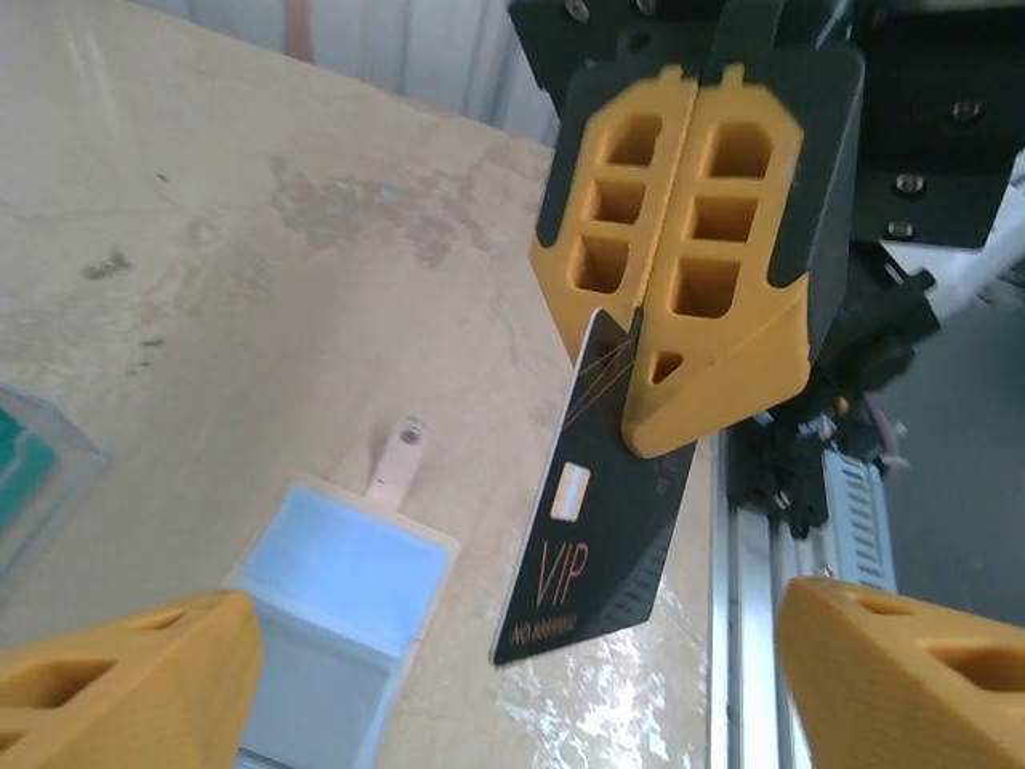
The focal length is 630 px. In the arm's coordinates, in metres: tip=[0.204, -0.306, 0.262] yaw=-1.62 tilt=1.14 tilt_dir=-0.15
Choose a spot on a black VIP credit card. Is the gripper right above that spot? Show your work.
Black VIP credit card: pixel (593, 561)
Going straight down, the gripper lands at: (511, 608)
Error right in the image ≈ 0.016 m
Error up in the image ≈ 0.013 m
Image right, in the arm's axes = (cos(yaw), sin(yaw)) = (cos(-1.62), sin(-1.62)) = (-0.049, -0.999)
Image up, in the arm's axes = (-sin(yaw), cos(yaw)) = (0.999, -0.049)
Move = error right × image right + error up × image up = 0.016 × (-0.049, -0.999) + 0.013 × (0.999, -0.049) = (0.012, -0.017) m
New position = tip + move = (0.204, -0.306) + (0.012, -0.017) = (0.216, -0.323) m
Length of the move = √(0.012² + (-0.017)²) = 0.021 m
Lined up (within 0.02 m)? 0.021 ≥ 0.02, so no
